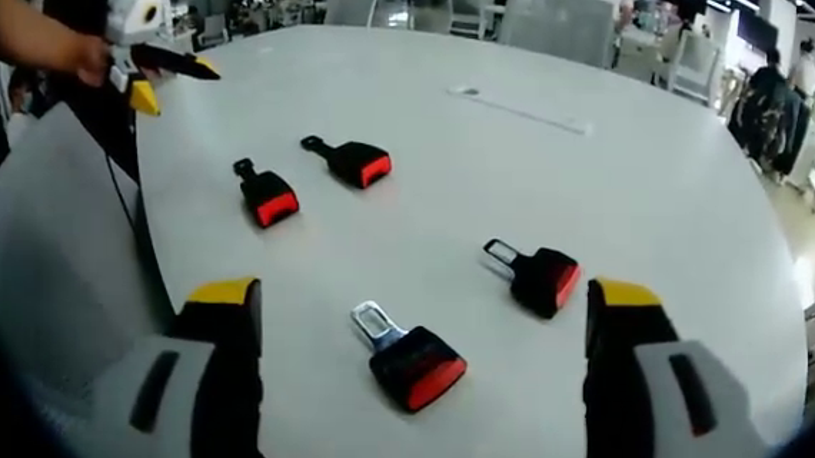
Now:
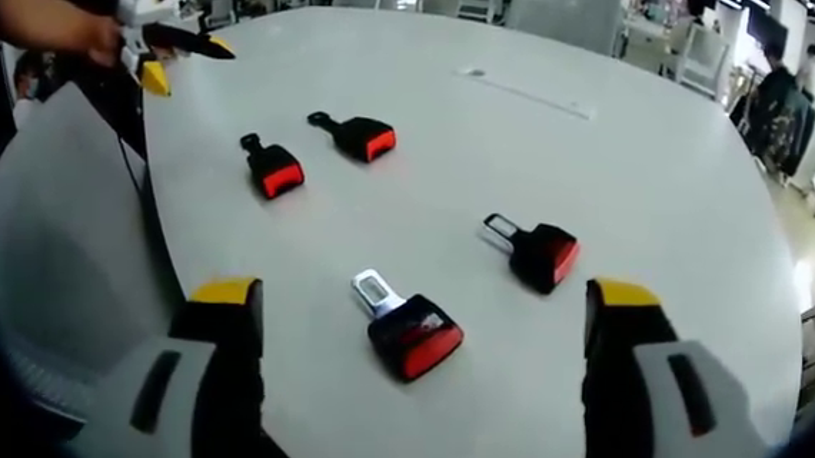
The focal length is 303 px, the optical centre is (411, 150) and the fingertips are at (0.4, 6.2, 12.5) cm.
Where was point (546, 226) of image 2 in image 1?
[547, 250]
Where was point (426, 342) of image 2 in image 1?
[430, 374]
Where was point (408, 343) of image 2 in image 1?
[411, 375]
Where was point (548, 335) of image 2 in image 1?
[551, 359]
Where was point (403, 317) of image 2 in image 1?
[406, 348]
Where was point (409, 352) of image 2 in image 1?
[413, 385]
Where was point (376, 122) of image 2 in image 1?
[371, 147]
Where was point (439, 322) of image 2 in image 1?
[442, 354]
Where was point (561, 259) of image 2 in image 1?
[562, 284]
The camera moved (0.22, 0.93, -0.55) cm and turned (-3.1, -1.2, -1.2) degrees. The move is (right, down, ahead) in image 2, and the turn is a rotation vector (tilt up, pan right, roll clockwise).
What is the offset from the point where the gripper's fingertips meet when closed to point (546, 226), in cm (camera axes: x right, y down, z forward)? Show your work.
In image 1: (547, 250)
Lens distortion: too large to triangulate
Depth by eye: about 23.3 cm
Right of the camera: about 11.5 cm
Down from the camera: about 6.5 cm
Offset = (right, down, depth) - fingertips = (11.5, 6.5, 23.3) - (0.4, 6.2, 12.5) = (11.1, 0.3, 10.8) cm
Is that point where the fingertips would close? no
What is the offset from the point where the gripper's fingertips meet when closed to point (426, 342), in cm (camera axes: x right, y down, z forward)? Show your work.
In image 1: (430, 374)
Lens distortion: too large to triangulate
Depth by eye: about 15.6 cm
Right of the camera: about 0.9 cm
Down from the camera: about 11.6 cm
Offset = (right, down, depth) - fingertips = (0.9, 11.6, 15.6) - (0.4, 6.2, 12.5) = (0.5, 5.4, 3.1) cm
Is that point where the fingertips would close? no
